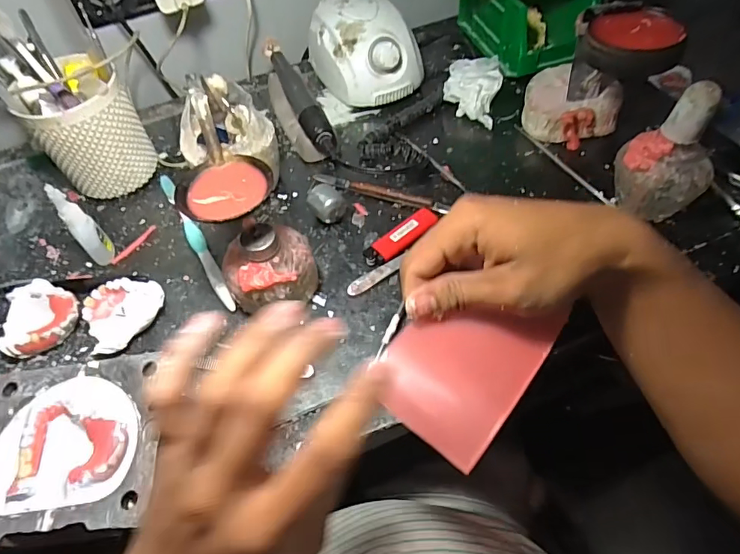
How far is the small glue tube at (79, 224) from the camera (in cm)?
42.9
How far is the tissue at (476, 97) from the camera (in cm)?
54.6
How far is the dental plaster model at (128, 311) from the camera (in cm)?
41.1
